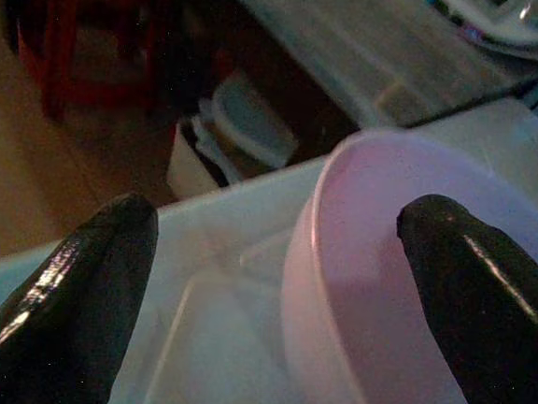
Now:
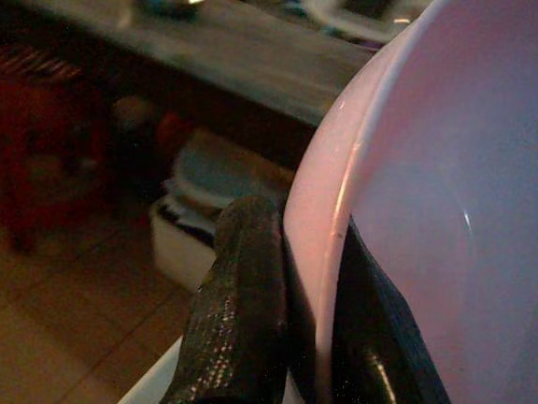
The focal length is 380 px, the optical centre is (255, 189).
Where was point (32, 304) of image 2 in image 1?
[42, 168]
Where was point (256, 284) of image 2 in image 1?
on the gripper
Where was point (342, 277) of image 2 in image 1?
on the gripper
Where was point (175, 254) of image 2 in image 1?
[185, 175]
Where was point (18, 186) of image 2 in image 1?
[61, 52]
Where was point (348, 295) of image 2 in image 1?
on the gripper
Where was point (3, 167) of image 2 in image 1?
[52, 28]
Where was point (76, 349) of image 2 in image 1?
[65, 224]
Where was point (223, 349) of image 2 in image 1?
on the gripper
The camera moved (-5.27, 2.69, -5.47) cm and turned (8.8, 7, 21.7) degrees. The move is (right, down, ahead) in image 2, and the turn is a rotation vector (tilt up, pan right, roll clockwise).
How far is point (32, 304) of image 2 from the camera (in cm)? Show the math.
Same point in image 1: (42, 168)
Lens distortion: small
Without the rotation = (42, 168) rotated by (-8.8, -7, -21.7) degrees = (-8, 324)
Disparity in x = -8 - 32 = -40 px
Pixels from centre = -8 - 255 = -263 px
Depth = (focal length · move right - pixels from centre · move ahead) / disparity = (380 · (-5.27) - (-263) · (-5.47)) / (-40) = (-2002.6 - 1438.61) / (-40) = -3441.21 / (-40) = 86.0 cm
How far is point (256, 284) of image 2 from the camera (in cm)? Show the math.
Same point in image 1: it moves with the camera, so can't triangulate
Depth by eye ≈ 6.2 cm
